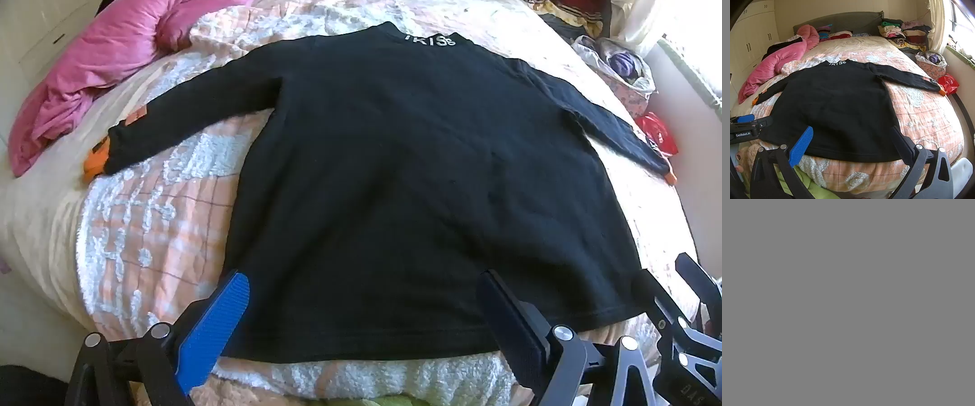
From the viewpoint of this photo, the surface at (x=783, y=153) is 5.3 cm away.
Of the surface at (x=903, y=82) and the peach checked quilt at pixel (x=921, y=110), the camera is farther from the surface at (x=903, y=82).
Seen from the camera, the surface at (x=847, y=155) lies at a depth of 17.1 cm.
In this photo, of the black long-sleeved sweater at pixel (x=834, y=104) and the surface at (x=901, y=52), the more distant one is the surface at (x=901, y=52).
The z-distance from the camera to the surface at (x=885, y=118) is 21.8 cm.
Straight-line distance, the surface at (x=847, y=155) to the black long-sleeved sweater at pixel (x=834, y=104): 14.5 cm.
